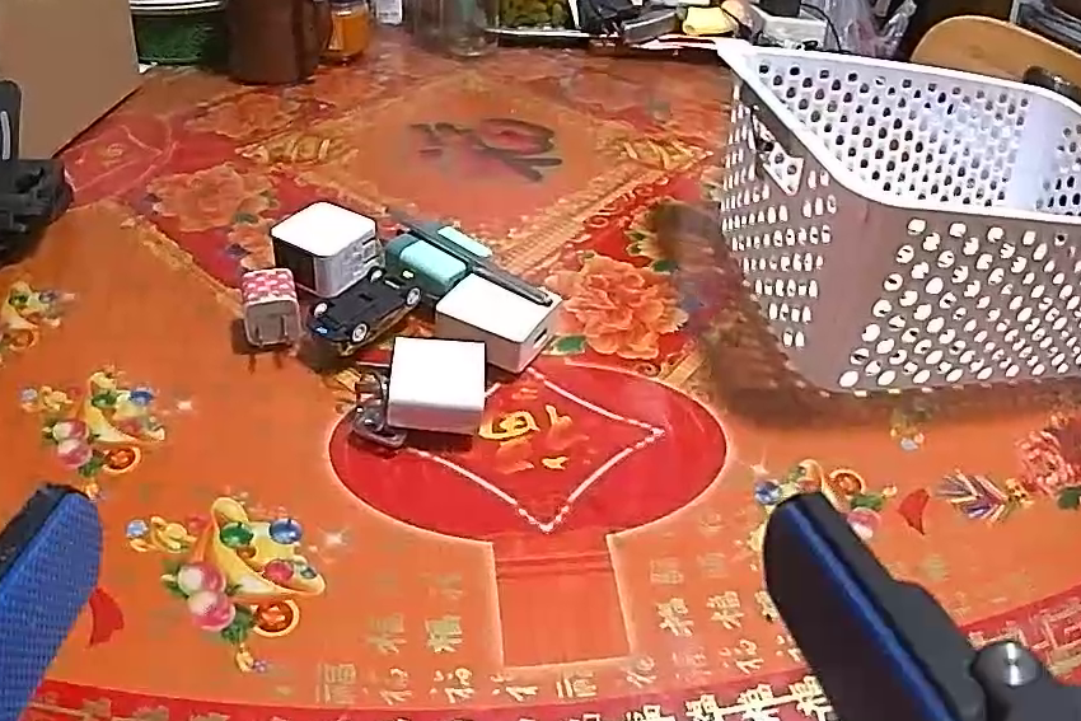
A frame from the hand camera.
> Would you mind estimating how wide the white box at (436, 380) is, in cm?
4.4 centimeters
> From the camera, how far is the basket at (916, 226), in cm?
28.7 centimeters
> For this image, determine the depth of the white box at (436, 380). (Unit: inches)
13.6 inches
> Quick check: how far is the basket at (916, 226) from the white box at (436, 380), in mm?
222 millimeters
